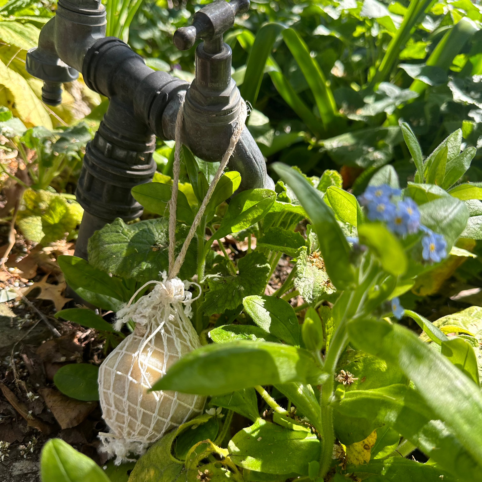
the broad green leaf at pixel x=227, y=364 breadth - 2 cm
the blue flower cluster span - 4 cm
the small twig at pixel x=42, y=316 camera range - 50 cm
the white net bag at pixel x=156, y=341 maximum length - 22 cm
the broad green leaf at pixel x=227, y=364 actual length - 7 cm
